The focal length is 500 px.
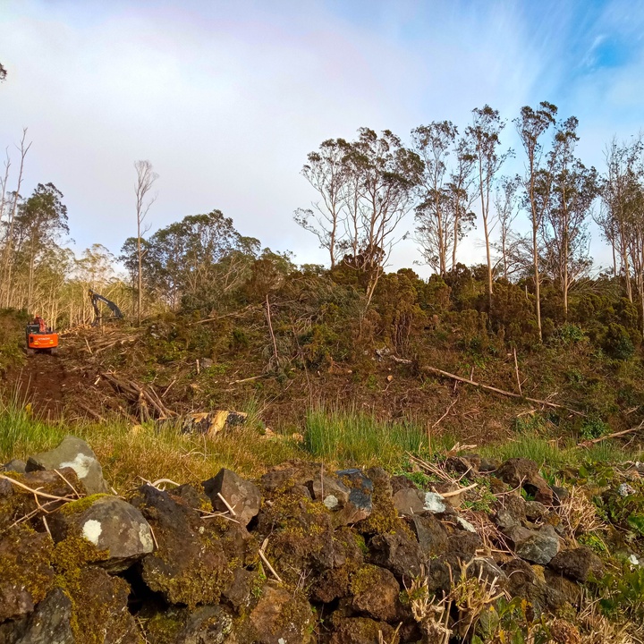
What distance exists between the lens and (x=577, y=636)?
240cm

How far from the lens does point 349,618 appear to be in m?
2.35

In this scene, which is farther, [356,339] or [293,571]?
[356,339]

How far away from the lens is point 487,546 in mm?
3131

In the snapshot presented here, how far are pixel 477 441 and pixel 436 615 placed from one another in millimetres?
8367

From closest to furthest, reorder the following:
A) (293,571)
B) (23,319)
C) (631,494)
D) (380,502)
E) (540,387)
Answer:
(293,571), (380,502), (631,494), (540,387), (23,319)

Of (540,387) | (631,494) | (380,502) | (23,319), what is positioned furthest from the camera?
(23,319)

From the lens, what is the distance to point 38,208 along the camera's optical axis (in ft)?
102

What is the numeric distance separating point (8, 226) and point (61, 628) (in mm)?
32289

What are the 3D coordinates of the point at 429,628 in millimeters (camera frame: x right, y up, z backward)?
(492, -1398, -2279)

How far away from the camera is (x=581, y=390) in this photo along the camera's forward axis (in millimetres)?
13008

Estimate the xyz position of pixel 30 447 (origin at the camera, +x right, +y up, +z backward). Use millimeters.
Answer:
(-1874, -809, -3215)

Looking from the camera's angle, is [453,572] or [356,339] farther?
[356,339]

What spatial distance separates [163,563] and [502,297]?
15396 mm

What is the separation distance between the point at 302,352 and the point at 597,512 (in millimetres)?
9931

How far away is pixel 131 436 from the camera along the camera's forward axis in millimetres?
3785

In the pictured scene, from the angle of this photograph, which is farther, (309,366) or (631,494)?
(309,366)

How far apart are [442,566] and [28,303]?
107 ft

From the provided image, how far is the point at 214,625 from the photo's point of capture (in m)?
2.00

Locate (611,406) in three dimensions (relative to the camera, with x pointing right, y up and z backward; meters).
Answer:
(7.01, -2.05, -12.09)

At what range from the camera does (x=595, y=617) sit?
9.03 feet

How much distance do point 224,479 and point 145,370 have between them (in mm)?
11338

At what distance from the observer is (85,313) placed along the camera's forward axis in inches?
1053
